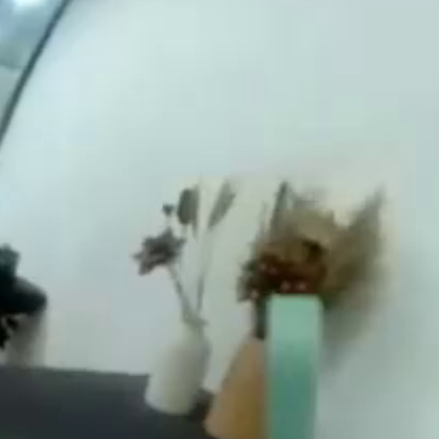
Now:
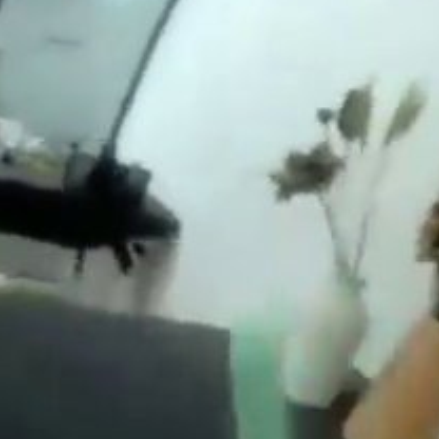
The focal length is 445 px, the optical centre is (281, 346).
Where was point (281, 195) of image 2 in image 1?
[143, 270]
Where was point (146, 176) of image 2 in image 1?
[15, 257]
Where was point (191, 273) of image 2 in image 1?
[60, 340]
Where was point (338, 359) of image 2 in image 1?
[191, 381]
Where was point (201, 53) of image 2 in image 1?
[52, 137]
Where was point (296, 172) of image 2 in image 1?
[151, 252]
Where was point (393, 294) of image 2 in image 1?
[223, 328]
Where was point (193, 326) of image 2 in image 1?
[83, 374]
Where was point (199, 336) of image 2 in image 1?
[90, 380]
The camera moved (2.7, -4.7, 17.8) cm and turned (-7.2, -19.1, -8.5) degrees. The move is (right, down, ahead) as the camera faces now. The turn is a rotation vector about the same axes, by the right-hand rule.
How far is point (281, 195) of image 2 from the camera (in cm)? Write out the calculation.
In image 1: (143, 270)
Lens distortion: too large to triangulate
Depth by eye ≈ 37.8 cm
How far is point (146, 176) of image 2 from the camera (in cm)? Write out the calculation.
In image 1: (15, 257)
Lens distortion: too large to triangulate
Depth by eye ≈ 104.0 cm
